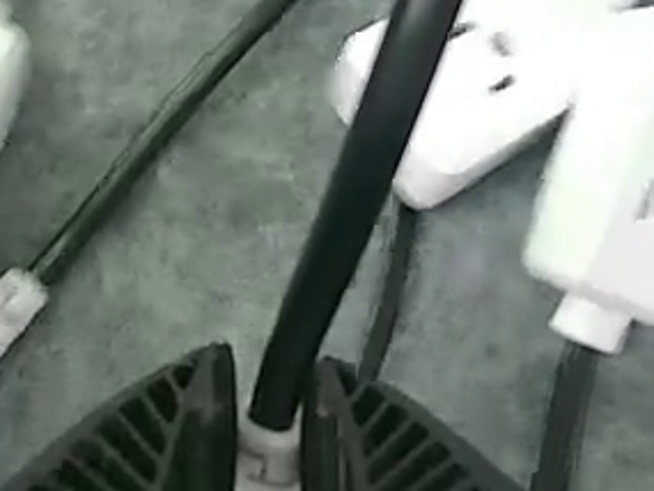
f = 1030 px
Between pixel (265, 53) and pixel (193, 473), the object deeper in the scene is pixel (265, 53).
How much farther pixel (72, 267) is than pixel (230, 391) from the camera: 2.9 inches.
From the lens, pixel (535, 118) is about 6.9 inches away.
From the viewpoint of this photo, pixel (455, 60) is 7.0 inches away.
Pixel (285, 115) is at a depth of 8.2 inches.
